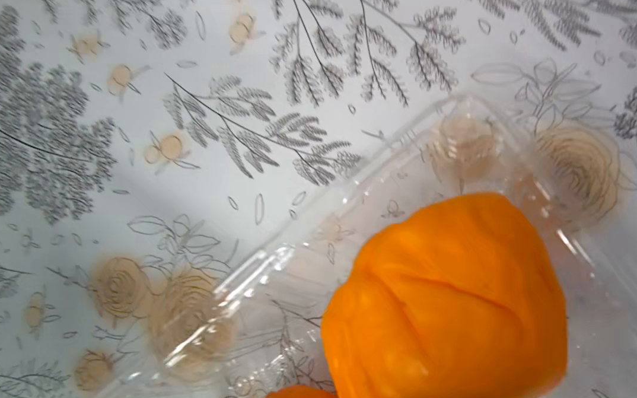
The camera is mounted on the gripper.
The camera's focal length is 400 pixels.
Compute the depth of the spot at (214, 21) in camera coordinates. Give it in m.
That's 0.22 m.
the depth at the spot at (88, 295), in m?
The spot at (88, 295) sits about 0.22 m away.
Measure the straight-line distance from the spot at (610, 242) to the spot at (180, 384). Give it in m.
It comes to 0.19 m.
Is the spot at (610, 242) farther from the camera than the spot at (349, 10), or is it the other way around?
The spot at (349, 10) is further away.
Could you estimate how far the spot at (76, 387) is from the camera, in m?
About 0.21 m from the camera.
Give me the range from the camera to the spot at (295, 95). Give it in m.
Looks like 0.19 m.
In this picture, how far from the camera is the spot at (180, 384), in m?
0.19 m, roughly.
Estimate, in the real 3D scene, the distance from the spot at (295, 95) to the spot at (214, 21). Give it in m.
Somewhere around 0.06 m.
